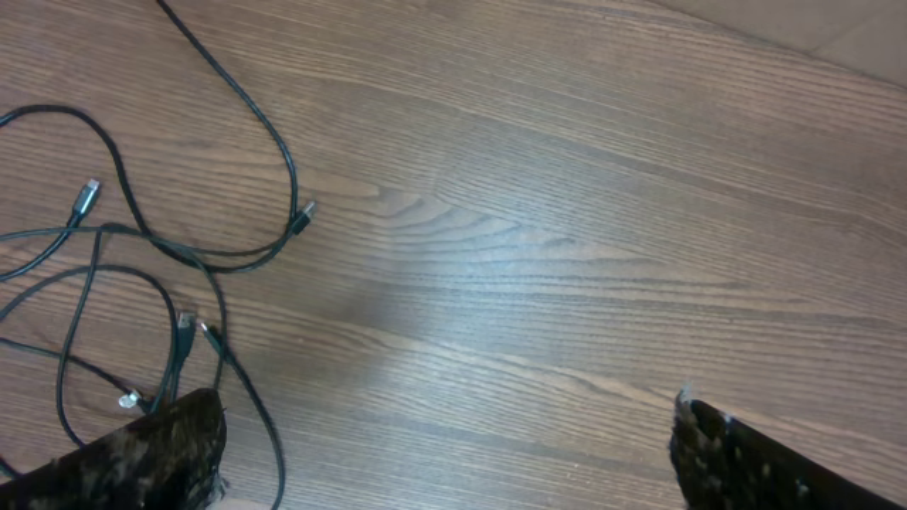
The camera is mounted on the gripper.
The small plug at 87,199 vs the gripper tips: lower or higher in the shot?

higher

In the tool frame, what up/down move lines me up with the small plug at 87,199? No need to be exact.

5 cm down

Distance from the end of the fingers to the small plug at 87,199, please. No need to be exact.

approximately 41 cm

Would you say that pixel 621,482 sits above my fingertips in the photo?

no

